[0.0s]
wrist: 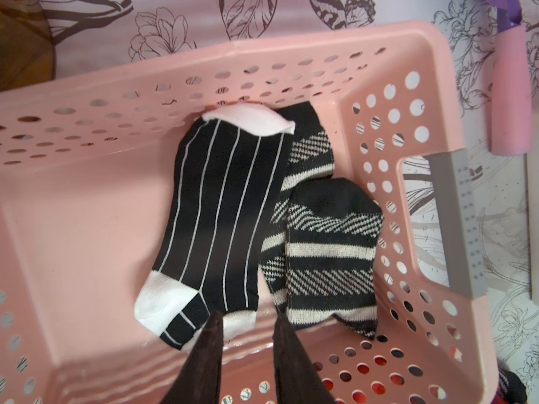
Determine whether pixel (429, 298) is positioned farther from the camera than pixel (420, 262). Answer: no
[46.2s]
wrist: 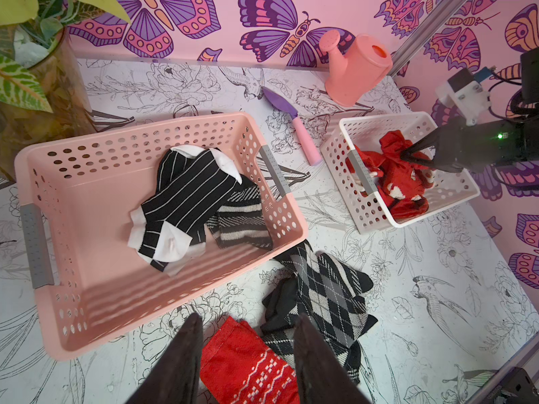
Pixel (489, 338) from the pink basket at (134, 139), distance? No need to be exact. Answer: 72 cm
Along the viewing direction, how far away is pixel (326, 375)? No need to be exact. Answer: 6 cm
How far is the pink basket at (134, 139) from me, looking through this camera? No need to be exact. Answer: 29 cm
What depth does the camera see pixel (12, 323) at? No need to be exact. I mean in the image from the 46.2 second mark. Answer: 23 cm
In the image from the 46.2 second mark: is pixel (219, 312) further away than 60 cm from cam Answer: no
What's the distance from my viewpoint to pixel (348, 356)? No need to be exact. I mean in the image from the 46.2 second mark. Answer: 33 cm
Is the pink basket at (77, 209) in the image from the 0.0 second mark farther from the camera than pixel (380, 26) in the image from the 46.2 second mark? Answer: no
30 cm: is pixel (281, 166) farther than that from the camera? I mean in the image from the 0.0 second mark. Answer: no
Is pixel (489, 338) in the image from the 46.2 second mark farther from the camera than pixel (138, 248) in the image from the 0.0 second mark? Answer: yes
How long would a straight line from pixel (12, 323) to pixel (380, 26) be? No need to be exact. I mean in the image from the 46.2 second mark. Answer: 90 cm
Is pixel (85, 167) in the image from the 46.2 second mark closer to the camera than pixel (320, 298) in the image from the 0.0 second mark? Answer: no
